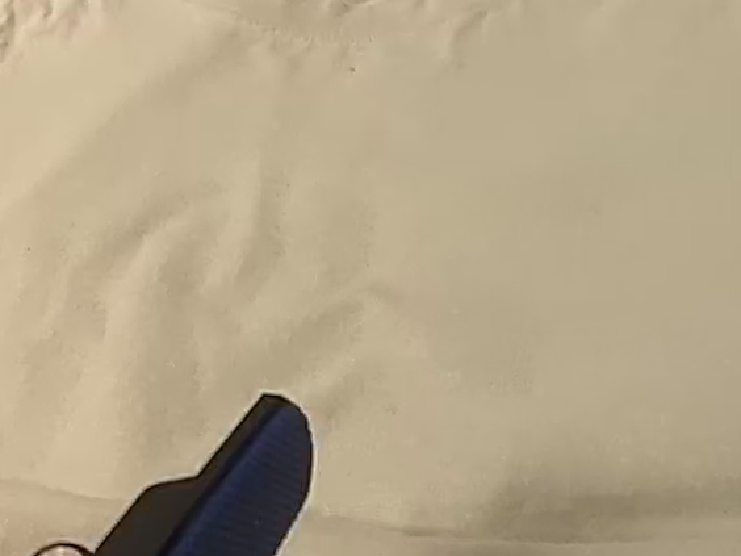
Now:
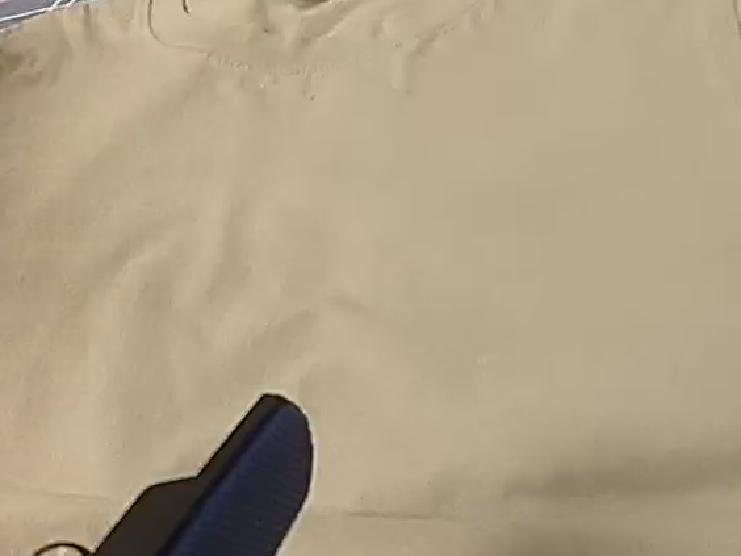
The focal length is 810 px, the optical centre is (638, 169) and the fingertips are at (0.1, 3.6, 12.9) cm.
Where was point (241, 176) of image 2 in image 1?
[272, 149]
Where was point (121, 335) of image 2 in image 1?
[139, 317]
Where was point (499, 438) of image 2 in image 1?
[541, 442]
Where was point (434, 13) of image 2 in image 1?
out of view
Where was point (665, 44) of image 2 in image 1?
[726, 36]
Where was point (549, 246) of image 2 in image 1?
[610, 243]
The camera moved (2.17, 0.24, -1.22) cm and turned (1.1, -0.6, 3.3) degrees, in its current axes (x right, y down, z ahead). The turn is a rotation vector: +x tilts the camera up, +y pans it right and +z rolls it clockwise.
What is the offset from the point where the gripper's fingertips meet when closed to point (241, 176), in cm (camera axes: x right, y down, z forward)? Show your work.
Same point in image 1: (272, 149)
Lens distortion: too large to triangulate
Depth ≈ 25.0 cm
Right of the camera ≈ -13.4 cm
Down from the camera ≈ 0.2 cm
From the fingertips = (right, down, depth) - fingertips = (-13.4, 0.2, 25.0) - (0.1, 3.6, 12.9) = (-13.5, -3.4, 12.1) cm
Would closing now pinch that exact spot? no
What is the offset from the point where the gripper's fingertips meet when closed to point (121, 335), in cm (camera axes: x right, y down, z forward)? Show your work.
Same point in image 1: (139, 317)
Lens distortion: too large to triangulate
Depth ≈ 19.9 cm
Right of the camera ≈ -15.2 cm
Down from the camera ≈ 4.9 cm
From the fingertips = (right, down, depth) - fingertips = (-15.2, 4.9, 19.9) - (0.1, 3.6, 12.9) = (-15.3, 1.3, 7.0) cm
Would closing now pinch that exact spot? no
